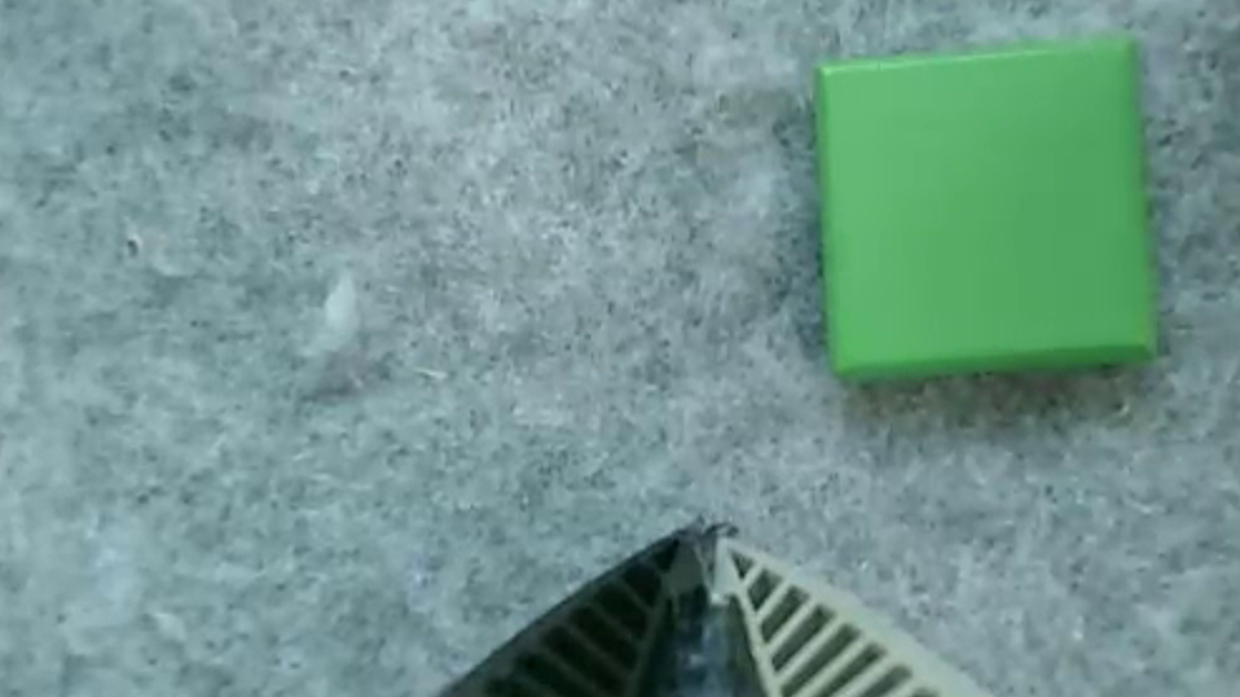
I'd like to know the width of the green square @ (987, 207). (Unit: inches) around 1.4 inches
